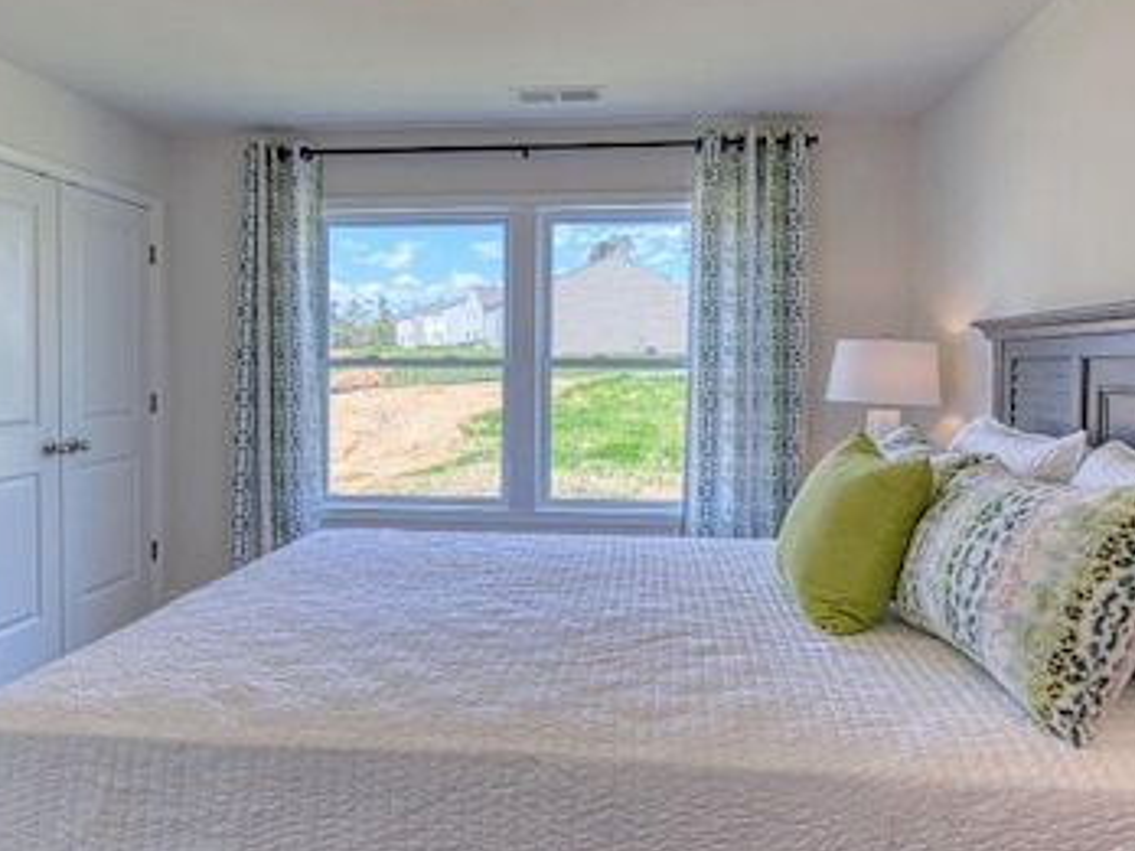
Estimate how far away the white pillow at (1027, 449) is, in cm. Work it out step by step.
Opposite edges: (953, 437), (1083, 459)
Physical size ~ 30.1 cm
Apparent size = sqrt((1083 - 953)**2 + (459 - 437)**2) = 132 px
Focal length ~ 900 px
Distance from the camera = focal length * physical size / apparent size = 900 * 30.1 / 132 = 205.2 cm
